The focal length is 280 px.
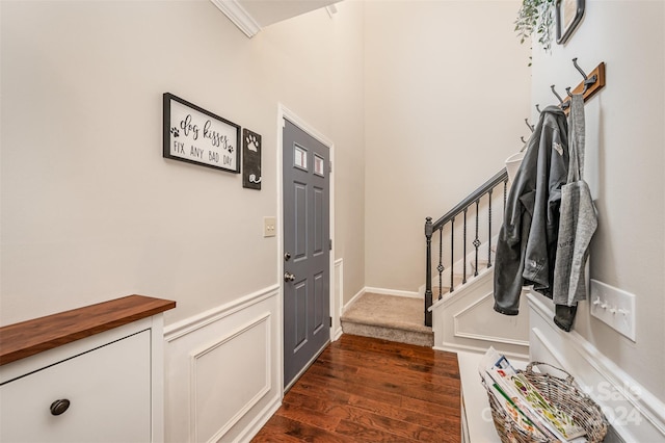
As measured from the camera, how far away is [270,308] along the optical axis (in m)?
1.86

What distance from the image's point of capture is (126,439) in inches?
30.5

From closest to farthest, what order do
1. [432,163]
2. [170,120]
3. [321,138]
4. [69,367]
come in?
1. [69,367]
2. [170,120]
3. [321,138]
4. [432,163]

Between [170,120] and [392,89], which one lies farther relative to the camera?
[392,89]

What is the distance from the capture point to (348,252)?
341 centimetres

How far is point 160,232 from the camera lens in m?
1.14

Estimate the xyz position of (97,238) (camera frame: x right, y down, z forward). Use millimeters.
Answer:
(-789, 58, 938)

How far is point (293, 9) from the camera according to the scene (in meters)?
1.46

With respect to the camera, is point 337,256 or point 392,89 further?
point 392,89

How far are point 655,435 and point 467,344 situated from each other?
7.19 ft

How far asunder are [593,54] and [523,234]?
65 cm

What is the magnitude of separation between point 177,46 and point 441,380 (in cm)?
276

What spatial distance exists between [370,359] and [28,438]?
235 centimetres

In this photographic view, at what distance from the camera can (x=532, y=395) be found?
907 mm

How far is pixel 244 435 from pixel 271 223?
125 cm

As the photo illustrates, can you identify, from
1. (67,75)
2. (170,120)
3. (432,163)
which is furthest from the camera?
(432,163)

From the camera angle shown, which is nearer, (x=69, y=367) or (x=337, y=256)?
(x=69, y=367)

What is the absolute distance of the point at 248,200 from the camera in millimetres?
1643

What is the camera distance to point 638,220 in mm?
720

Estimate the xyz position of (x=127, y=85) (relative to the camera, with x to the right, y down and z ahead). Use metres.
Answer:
(-0.75, -0.49, 1.02)

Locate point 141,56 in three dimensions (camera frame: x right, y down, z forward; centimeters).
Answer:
(-72, -62, 106)

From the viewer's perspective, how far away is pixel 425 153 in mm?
3824

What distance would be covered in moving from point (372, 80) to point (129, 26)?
3575 mm
